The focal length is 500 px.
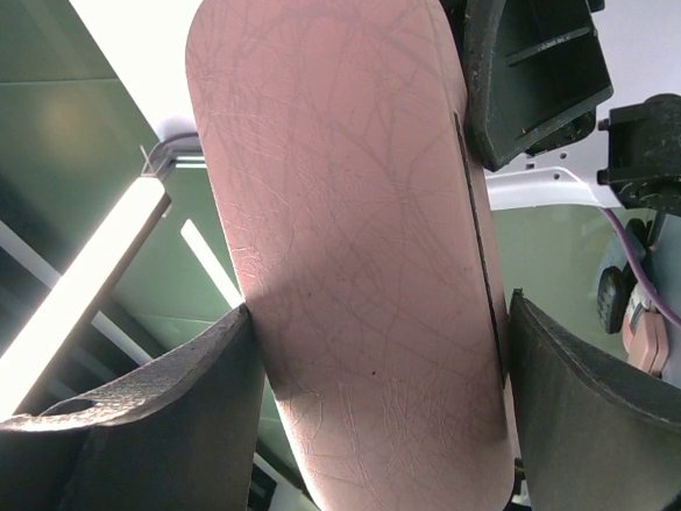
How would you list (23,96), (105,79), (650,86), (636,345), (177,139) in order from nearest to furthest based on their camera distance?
(650,86), (636,345), (177,139), (105,79), (23,96)

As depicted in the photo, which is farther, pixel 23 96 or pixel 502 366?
pixel 23 96

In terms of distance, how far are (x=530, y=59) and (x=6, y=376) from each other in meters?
0.829

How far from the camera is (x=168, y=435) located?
0.257ft

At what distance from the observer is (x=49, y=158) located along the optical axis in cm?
154.9

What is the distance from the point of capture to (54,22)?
1.168m

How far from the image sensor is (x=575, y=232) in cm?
135.6

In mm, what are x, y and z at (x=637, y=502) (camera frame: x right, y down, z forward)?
(40, 33, 64)

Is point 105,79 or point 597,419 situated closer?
point 597,419

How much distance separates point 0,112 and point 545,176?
1538 mm

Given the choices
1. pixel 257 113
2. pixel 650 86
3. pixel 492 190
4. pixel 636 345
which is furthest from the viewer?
pixel 636 345

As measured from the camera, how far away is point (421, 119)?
107 millimetres

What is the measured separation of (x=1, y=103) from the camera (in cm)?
142.4

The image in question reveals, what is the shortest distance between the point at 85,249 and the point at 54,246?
1.255 meters

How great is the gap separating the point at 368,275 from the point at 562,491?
0.059 metres

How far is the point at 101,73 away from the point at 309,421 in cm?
132.7

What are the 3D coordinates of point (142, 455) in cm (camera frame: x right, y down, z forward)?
(-2.6, 2.7, 7.1)

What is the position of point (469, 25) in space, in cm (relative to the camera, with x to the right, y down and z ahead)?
(3.5, -6.3, 13.2)

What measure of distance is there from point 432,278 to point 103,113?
4.684 feet

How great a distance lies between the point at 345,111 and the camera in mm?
108

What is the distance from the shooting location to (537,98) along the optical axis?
14.6 cm

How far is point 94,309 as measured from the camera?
83.1cm

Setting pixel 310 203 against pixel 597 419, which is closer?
pixel 597 419
